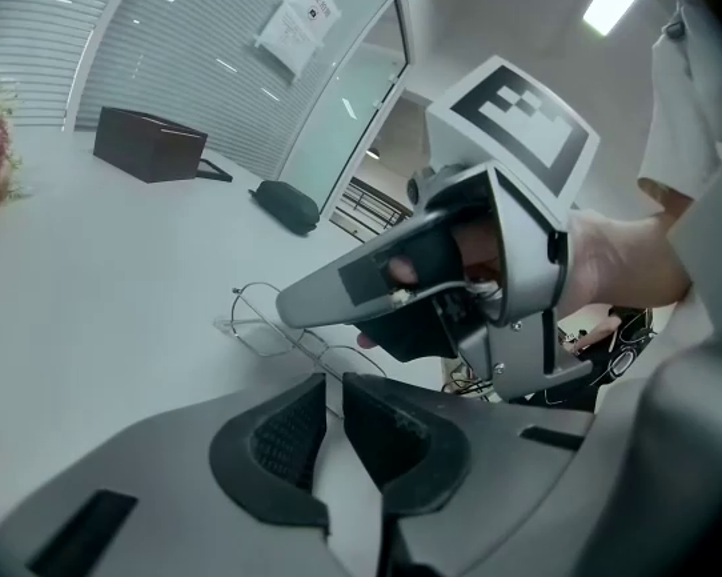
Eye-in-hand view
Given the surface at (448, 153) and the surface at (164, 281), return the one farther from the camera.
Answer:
the surface at (164, 281)
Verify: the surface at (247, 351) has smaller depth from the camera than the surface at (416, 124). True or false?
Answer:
true
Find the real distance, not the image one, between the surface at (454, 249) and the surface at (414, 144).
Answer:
approx. 4.209 metres
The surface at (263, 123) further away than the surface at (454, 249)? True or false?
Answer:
true
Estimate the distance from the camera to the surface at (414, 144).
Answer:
approx. 3.224 metres
